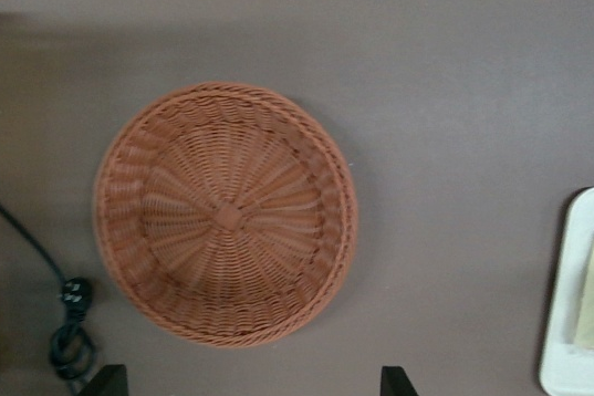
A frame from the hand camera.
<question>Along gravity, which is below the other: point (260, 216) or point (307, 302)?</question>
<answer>Of point (260, 216) and point (307, 302), point (260, 216) is lower.</answer>
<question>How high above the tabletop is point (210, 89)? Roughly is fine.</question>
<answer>Measured up from the tabletop, point (210, 89) is at 6 cm.</answer>
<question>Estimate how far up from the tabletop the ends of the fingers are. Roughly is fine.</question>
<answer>To bring its tips level with the tabletop, the hand must descend 36 cm.</answer>
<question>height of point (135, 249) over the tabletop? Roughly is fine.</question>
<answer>Point (135, 249) is 3 cm above the tabletop.</answer>
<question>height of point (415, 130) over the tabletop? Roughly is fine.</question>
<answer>Measured up from the tabletop, point (415, 130) is at 0 cm.</answer>
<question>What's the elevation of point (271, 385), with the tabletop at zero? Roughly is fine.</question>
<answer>Measured up from the tabletop, point (271, 385) is at 0 cm.</answer>
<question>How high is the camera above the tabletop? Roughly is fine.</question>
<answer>The lens's height over the tabletop is 51 cm.</answer>
